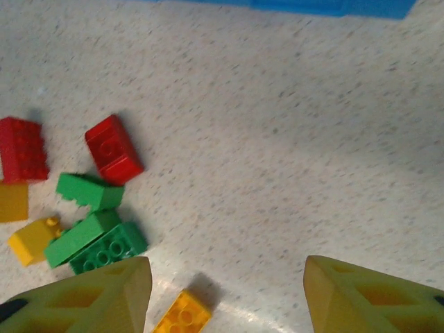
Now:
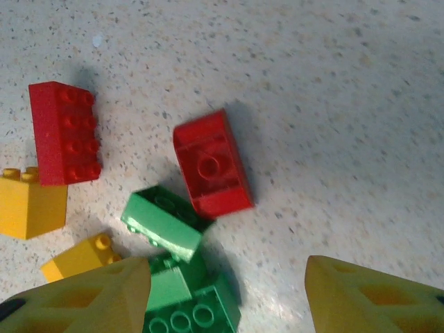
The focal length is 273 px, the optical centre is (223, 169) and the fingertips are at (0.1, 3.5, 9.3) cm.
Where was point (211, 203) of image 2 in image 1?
[112, 170]
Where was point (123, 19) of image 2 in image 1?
[55, 75]
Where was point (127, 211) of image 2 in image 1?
[59, 187]
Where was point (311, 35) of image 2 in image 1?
[160, 61]
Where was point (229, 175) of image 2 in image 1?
[120, 150]
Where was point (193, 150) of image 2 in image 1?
[98, 141]
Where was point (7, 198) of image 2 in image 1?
out of view
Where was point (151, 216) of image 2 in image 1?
[75, 187]
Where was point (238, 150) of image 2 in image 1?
[129, 137]
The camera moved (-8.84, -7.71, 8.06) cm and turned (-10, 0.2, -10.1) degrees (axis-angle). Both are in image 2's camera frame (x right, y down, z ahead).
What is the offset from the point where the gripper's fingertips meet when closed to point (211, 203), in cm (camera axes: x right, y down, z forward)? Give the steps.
Same point in image 1: (112, 170)
Lens distortion: small
Without the rotation = (112, 170) rotated by (10, -0.2, 10.1) degrees = (114, 102)
Parallax in y = 102 - 203 = -101 px
Pixels from centre = 102 - 169 = -67 px
Depth = (focal length * move down - pixels from centre * move ahead) / parallax = (273 * (-7.71) - (-67) * 8.06) / (-101) = (-2104.83 - (-540.02)) / (-101) = -1564.81 / (-101) = 15.5 cm
Right of the camera = (x - centre x) * depth / focal length = (211 - 223) * 15.5 / 273 = -0.7 cm
Down from the camera = (y - centre y) * depth / focal length = (203 - 169) * 15.5 / 273 = 1.9 cm
From the fingertips = (right, down, depth) - fingertips = (-0.7, 1.9, 15.5) - (0.1, 3.5, 9.3) = (-0.8, -1.6, 6.2) cm
If I closed now, would that point be between the fingertips? no
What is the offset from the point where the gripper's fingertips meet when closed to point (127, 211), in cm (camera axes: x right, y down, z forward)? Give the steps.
Same point in image 1: (59, 187)
Lens distortion: small
Without the rotation = (59, 187) rotated by (10, -0.2, 10.1) degrees = (59, 110)
Parallax in y = 110 - 211 = -101 px
Pixels from centre = 110 - 169 = -59 px
Depth = (focal length * move down - pixels from centre * move ahead) / parallax = (273 * (-7.71) - (-59) * 8.06) / (-101) = (-2104.83 - (-475.54)) / (-101) = -1629.29 / (-101) = 16.1 cm
Right of the camera = (x - centre x) * depth / focal length = (127 - 223) * 16.1 / 273 = -5.7 cm
Down from the camera = (y - centre y) * depth / focal length = (211 - 169) * 16.1 / 273 = 2.5 cm
From the fingertips = (right, down, depth) - fingertips = (-5.7, 2.5, 16.1) - (0.1, 3.5, 9.3) = (-5.8, -1.0, 6.8) cm
If I closed now, would that point be between the fingertips? no
